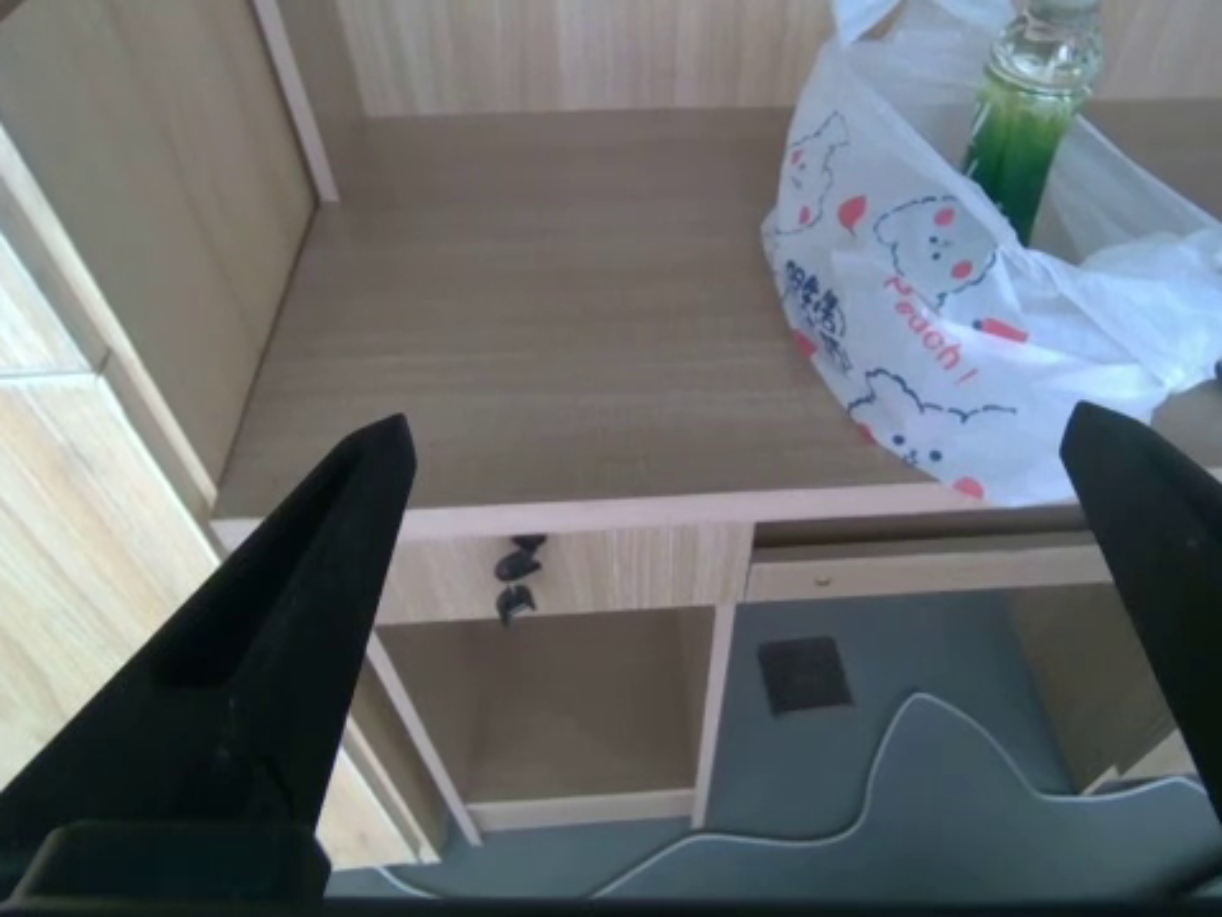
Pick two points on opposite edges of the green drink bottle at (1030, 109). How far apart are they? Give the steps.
Real size ≈ 5.7 cm
Edges: (984, 90), (1071, 126)
Apparent size = √((1071 − 984)² + (126 − 90)²) = 94 px
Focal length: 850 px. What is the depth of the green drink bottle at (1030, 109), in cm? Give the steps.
Depth = focal length × real size ÷ apparent size = 850 × 5.7 ÷ 94 = 51.5 cm
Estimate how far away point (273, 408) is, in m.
0.526
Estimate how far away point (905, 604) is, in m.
1.216
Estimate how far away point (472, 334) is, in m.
0.566
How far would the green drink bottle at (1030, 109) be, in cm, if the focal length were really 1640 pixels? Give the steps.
Depth = focal length × real size ÷ apparent size = 1640 × 5.7 ÷ 94 = 99.4 cm
